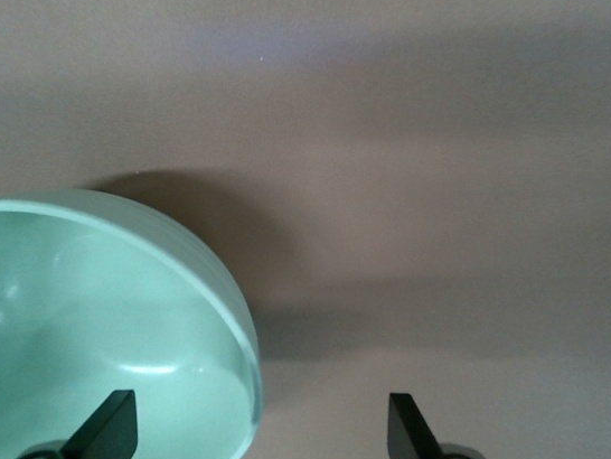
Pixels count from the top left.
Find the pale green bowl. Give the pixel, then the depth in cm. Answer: (81, 333), 20.1cm
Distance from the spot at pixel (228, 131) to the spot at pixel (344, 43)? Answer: Going straight from the spot at pixel (344, 43) to the spot at pixel (228, 131) covers 5.0cm.
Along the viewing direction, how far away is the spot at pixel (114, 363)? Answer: The spot at pixel (114, 363) sits 20.5cm from the camera.
